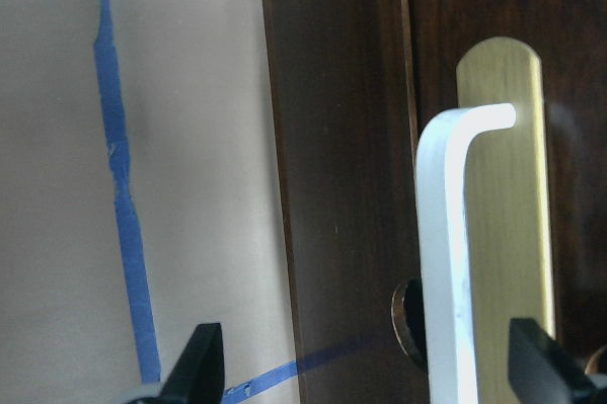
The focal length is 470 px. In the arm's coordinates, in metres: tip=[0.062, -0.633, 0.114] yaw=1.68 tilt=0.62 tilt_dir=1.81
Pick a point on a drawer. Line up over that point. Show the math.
Drawer: at (597, 70)
Spot straight below the gripper: (217, 260)
Error right in the image ≈ 0.030 m
Error up in the image ≈ 0.083 m
Image right, in the arm's axes = (cos(yaw), sin(yaw)) = (cos(1.68), sin(1.68)) = (-0.109, 0.994)
Image up, in the arm's axes = (-sin(yaw), cos(yaw)) = (-0.994, -0.109)
Move = error right × image right + error up × image up = 0.030 × (-0.109, 0.994) + 0.083 × (-0.994, -0.109) = (-0.086, 0.021) m
New position = tip + move = (0.062, -0.633) + (-0.086, 0.021) = (-0.024, -0.612) m
Distance to move = √((-0.086)² + 0.021²) = 0.089 m
Lined up before moving (within 0.02 m)? 0.089 ≥ 0.02, so no
